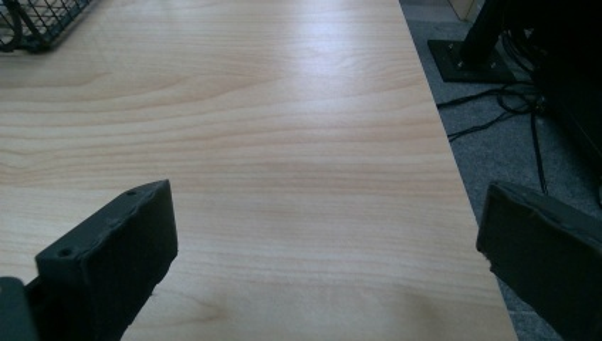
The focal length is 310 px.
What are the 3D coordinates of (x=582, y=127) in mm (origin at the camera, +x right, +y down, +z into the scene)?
(1003, -157, 1083)

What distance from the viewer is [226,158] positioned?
0.157 meters

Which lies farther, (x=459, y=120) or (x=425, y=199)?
(x=459, y=120)

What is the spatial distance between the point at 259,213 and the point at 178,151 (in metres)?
0.057

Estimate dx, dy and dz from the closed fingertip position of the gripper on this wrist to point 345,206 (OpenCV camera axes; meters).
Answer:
(0.012, 0.008, 0.029)

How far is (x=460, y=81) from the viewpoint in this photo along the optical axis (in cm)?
135.0

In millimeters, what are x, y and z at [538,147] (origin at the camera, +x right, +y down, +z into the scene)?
(899, -92, 1149)

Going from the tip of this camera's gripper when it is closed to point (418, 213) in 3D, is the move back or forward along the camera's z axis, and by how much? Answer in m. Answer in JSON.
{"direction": "forward", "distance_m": 0.027}

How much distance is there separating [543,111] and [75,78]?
1.573 m

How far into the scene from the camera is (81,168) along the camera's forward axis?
0.151m

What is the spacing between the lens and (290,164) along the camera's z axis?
0.509 ft

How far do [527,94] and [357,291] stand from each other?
5.211ft

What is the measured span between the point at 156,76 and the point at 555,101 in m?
1.462

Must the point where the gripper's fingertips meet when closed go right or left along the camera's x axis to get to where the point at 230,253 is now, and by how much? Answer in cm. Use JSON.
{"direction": "left", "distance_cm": 3.7}

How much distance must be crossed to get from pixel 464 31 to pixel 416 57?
5.484 feet

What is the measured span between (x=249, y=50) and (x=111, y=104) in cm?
9.4

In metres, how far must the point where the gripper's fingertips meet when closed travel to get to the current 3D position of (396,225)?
0.044

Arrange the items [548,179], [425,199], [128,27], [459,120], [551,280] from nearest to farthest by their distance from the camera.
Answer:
[551,280]
[425,199]
[128,27]
[548,179]
[459,120]

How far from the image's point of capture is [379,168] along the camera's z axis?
155 millimetres

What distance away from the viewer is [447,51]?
145.8 centimetres

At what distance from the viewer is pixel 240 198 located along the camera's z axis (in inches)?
5.62

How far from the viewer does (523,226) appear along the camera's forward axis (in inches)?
2.85

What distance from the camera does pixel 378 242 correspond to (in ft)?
0.430

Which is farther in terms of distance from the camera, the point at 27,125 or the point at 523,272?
the point at 27,125

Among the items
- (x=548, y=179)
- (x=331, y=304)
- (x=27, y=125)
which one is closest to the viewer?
(x=331, y=304)

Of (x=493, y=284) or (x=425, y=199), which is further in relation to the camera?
(x=425, y=199)

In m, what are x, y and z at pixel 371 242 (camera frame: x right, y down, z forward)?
(0.030, 0.030, 0.131)
